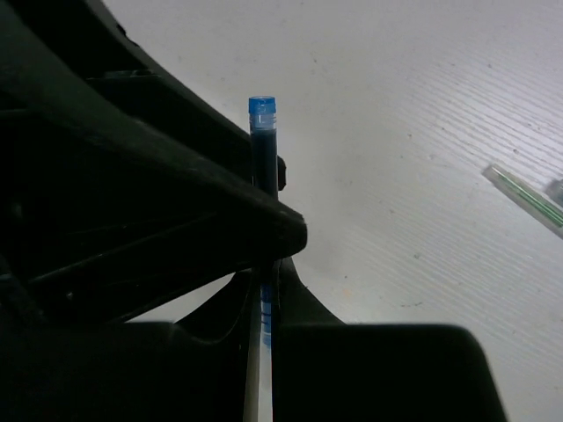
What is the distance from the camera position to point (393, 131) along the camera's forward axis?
0.776ft

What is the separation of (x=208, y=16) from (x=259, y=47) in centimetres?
5.1

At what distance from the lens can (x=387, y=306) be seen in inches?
9.61

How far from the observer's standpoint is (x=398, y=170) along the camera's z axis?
0.237 m

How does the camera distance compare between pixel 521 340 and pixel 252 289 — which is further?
pixel 521 340

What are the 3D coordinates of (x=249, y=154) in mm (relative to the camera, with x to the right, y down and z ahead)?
(-14, -24, 139)

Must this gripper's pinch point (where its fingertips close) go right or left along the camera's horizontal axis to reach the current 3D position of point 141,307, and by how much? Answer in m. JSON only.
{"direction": "left", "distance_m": 0.037}

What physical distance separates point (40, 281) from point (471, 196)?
0.232 metres

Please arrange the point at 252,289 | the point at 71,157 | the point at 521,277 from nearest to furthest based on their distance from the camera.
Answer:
the point at 71,157
the point at 252,289
the point at 521,277

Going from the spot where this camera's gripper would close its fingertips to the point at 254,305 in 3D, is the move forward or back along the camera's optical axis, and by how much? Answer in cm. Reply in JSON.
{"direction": "back", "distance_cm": 5.9}

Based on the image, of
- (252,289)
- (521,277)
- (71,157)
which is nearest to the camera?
(71,157)

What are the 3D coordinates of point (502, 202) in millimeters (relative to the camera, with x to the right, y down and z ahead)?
(140, -7, 220)

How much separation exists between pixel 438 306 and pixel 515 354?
0.179 feet

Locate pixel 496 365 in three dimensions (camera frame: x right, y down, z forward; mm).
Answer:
(140, 100, 225)

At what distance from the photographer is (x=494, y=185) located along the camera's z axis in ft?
0.723

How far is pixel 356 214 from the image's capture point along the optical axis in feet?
0.810

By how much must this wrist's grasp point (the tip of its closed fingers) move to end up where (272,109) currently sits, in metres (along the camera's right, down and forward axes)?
(0.001, -0.055, -0.029)

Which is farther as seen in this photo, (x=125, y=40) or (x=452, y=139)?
(x=452, y=139)

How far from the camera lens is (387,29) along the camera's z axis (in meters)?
0.234

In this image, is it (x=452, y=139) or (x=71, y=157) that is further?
(x=452, y=139)

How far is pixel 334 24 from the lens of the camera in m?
0.244

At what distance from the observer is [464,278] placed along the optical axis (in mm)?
228

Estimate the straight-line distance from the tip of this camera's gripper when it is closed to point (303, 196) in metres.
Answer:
0.115

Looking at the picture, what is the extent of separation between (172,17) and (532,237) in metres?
0.310

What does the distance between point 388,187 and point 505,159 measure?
73 millimetres

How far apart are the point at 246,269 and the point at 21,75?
0.078 m

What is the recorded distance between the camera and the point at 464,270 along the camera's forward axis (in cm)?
22.8
